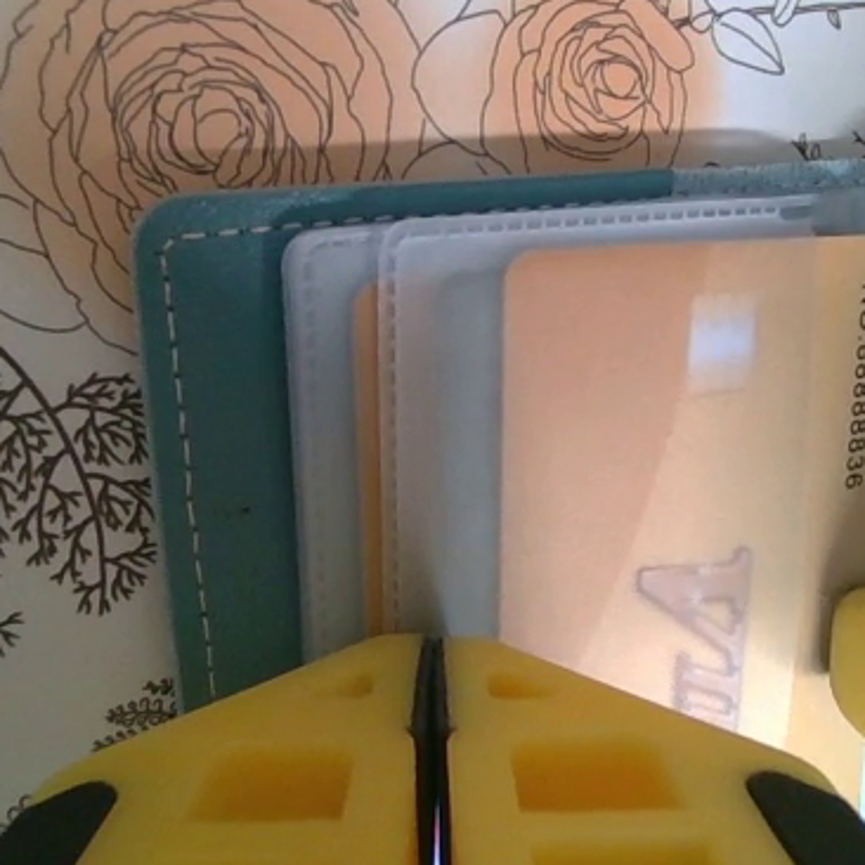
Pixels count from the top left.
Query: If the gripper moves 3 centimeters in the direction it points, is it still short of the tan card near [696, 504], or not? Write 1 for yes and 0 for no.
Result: 0
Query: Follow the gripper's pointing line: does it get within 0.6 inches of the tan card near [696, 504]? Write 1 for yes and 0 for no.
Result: 0
